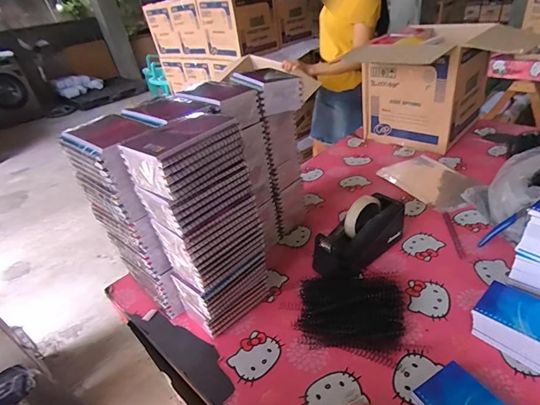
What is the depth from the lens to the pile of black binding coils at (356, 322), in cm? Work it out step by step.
Edges: (295, 325), (405, 325)
Physical span across the view ≈ 18.4 cm
Span in the image = 405 - 295 = 110 px
Focal length ≈ 340 px
Distance from the camera = focal length · physical span / span in the image = 340 · 18.4 / 110 = 56.9 cm
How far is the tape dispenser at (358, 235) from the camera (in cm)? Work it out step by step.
Edges: (317, 273), (399, 201)
Physical span across the view ≈ 21.4 cm
Span in the image = √((399 - 317)² + (273 - 201)²) = 109 px
Distance from the camera = focal length · physical span / span in the image = 340 · 21.4 / 109 = 66.8 cm
